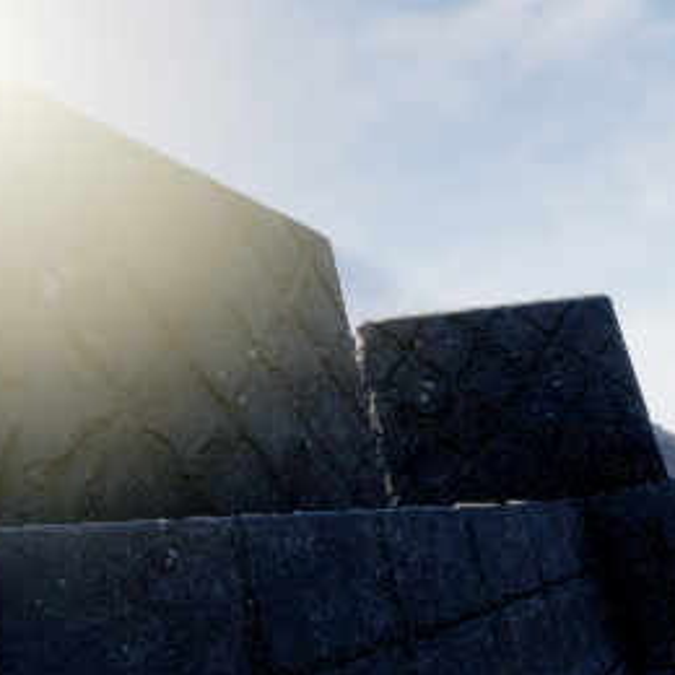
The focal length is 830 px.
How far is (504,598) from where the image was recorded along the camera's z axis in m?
2.35

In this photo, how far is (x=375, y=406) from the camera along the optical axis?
3.76 m

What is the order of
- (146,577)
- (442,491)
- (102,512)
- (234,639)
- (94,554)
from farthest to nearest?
(442,491) → (102,512) → (234,639) → (146,577) → (94,554)

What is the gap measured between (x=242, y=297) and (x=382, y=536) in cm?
73

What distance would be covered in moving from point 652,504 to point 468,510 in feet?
4.53

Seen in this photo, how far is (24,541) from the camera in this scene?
998 mm

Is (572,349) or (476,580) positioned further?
(572,349)

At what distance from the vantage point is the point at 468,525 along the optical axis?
7.50 feet

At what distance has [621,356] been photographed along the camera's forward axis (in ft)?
13.6

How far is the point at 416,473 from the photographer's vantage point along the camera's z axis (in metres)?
3.66

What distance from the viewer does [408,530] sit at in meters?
1.95

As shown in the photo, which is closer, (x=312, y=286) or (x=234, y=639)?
(x=234, y=639)

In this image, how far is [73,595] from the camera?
1038 mm

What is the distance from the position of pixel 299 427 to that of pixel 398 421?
1.55 m

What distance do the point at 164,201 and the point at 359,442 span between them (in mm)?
950

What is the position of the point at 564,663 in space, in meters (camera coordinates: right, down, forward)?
(0.69, 1.01, 2.61)

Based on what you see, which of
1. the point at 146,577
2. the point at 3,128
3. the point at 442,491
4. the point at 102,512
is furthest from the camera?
the point at 442,491

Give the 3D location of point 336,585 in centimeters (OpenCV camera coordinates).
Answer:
(-1, 47, 159)

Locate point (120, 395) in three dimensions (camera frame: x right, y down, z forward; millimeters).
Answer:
(-440, 118, 1645)

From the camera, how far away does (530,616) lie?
2.48 metres

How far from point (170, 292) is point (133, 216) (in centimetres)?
19

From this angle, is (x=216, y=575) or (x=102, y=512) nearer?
(x=216, y=575)

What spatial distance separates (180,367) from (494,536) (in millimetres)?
1113
